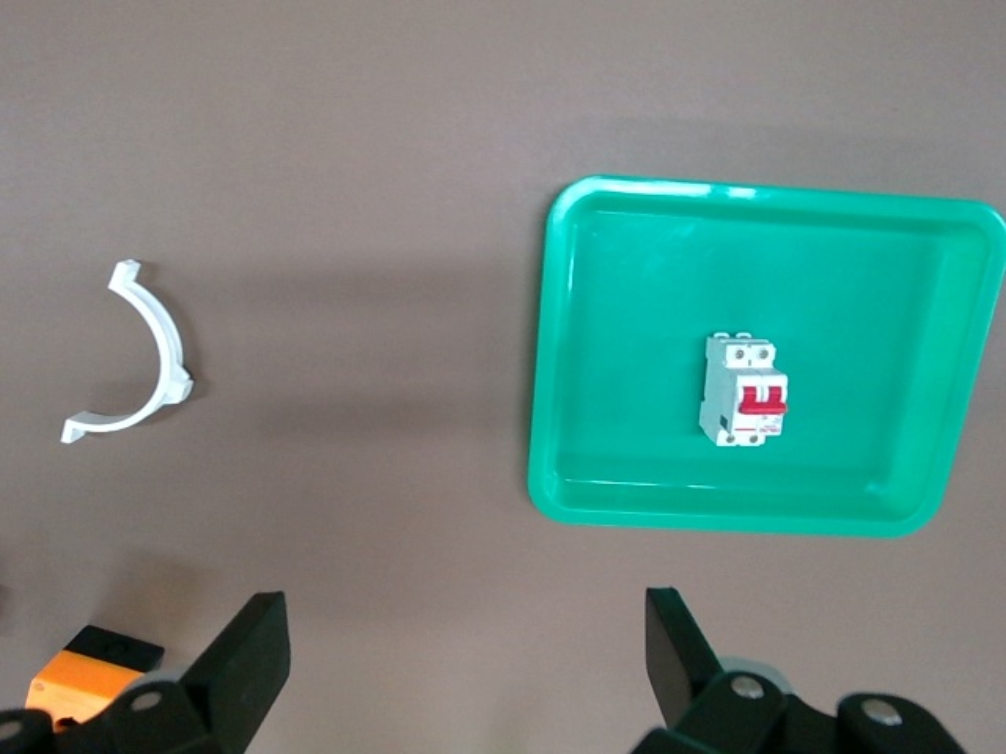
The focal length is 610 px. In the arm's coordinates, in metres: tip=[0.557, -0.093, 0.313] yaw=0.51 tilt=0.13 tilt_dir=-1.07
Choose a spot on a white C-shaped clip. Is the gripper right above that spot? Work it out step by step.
White C-shaped clip: pixel (173, 388)
Going straight down, the gripper lands at: (488, 355)
Gap right in the image: about -0.237 m
Gap up in the image: about -0.016 m
Image right, in the arm's axes = (cos(yaw), sin(yaw)) = (cos(0.51), sin(0.51)) = (0.873, 0.488)
Image up, in the arm's axes = (-sin(yaw), cos(yaw)) = (-0.488, 0.873)
Move = gap right * image right + gap up * image up = -0.237 * (0.873, 0.488) + (-0.016) * (-0.488, 0.873) = (-0.199, -0.130) m
Target = tip + move = (0.557, -0.093) + (-0.199, -0.130) = (0.358, -0.223) m
Length of the move = sqrt((-0.199)^2 + (-0.130)^2) = 0.238 m
Lined up (within 0.02 m)? 0.238 >= 0.02, so no
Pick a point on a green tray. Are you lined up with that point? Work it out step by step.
Green tray: pixel (871, 291)
Going straight down, the gripper lands at: (488, 355)
Gap right in the image: about 0.294 m
Gap up in the image: about 0.046 m
Image right, in the arm's axes = (cos(yaw), sin(yaw)) = (cos(0.51), sin(0.51)) = (0.873, 0.488)
Image up, in the arm's axes = (-sin(yaw), cos(yaw)) = (-0.488, 0.873)
Move = gap right * image right + gap up * image up = 0.294 * (0.873, 0.488) + 0.046 * (-0.488, 0.873) = (0.234, 0.184) m
Target = tip + move = (0.557, -0.093) + (0.234, 0.184) = (0.791, 0.091) m
Length of the move = sqrt(0.234^2 + 0.184^2) = 0.298 m
Lined up (within 0.02 m)? 0.298 >= 0.02, so no
